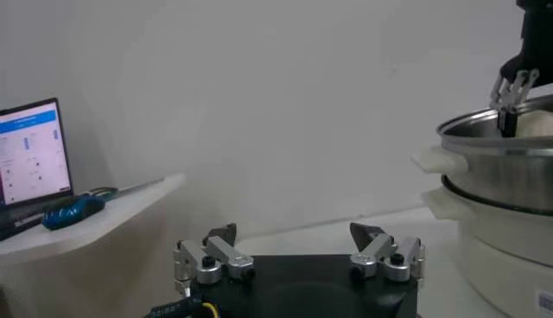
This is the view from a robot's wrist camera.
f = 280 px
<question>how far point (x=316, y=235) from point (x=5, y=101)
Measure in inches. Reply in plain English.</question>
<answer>Taking depth into account, point (x=316, y=235) and point (x=5, y=101) are 35.3 inches apart.</answer>
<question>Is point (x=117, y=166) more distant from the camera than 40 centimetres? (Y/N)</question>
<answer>Y.</answer>
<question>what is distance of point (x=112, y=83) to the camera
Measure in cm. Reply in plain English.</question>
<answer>From the viewpoint of this photo, point (x=112, y=83) is 70.8 centimetres away.</answer>
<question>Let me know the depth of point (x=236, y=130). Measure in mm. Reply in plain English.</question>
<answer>In this image, the depth of point (x=236, y=130) is roughly 689 millimetres.</answer>
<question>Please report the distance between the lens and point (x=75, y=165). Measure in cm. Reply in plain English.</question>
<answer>Point (x=75, y=165) sits 76.8 centimetres from the camera.</answer>
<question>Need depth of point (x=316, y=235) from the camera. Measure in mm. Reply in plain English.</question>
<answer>Point (x=316, y=235) appears at a camera distance of 651 millimetres.</answer>
